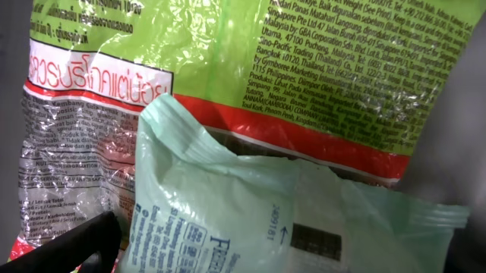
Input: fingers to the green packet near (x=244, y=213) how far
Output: Approximately 3.5 cm.
